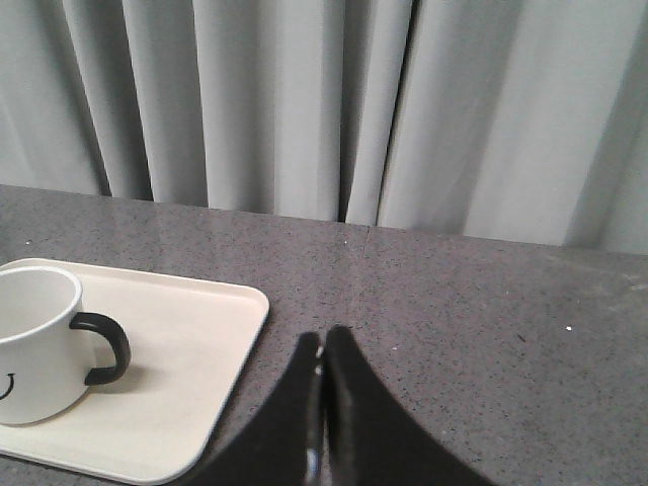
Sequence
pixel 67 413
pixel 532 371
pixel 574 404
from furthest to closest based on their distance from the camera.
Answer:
1. pixel 532 371
2. pixel 574 404
3. pixel 67 413

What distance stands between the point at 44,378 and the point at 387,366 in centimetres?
27.0

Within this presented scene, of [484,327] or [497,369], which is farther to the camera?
[484,327]

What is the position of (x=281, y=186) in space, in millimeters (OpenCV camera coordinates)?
(-54, -62, 688)

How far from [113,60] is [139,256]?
0.27m

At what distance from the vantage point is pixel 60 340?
0.36m

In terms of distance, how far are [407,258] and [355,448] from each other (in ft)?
1.77

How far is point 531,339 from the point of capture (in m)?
0.48

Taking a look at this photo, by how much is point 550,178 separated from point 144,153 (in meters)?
0.55

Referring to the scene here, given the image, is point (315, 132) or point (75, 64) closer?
point (315, 132)

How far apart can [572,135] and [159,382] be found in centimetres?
50.5

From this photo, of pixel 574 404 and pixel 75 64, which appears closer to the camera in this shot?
pixel 574 404

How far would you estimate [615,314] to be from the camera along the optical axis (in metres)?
0.51

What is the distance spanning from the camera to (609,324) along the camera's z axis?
19.72 inches

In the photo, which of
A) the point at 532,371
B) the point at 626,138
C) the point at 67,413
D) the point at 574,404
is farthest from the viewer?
the point at 626,138

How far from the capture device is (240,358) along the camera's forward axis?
0.44 m

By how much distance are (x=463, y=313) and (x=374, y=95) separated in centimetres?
26.4

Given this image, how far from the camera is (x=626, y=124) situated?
0.56m

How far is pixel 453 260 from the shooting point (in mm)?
596

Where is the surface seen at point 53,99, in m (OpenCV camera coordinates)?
(-0.355, -0.175, 0.668)

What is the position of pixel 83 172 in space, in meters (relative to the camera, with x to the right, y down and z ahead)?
(-0.340, -0.084, 0.721)

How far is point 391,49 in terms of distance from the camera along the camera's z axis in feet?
1.81

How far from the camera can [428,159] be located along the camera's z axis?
0.61m
